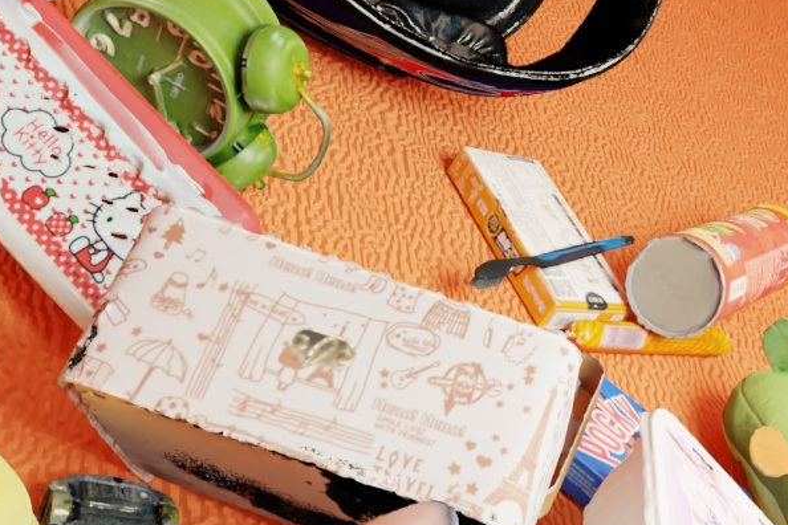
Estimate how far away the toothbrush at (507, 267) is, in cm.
79.3
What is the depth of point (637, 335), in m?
0.815
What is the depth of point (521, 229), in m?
0.823
